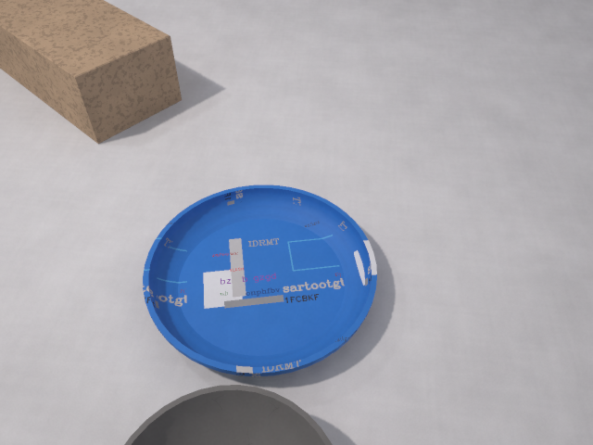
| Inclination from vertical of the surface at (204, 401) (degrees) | 22° |
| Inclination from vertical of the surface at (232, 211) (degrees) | 58° |
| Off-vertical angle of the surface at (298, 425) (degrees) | 25° |
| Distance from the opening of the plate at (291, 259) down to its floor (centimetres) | 1.8 cm |
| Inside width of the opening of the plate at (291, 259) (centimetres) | 15.2 cm |
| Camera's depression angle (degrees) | 48° |
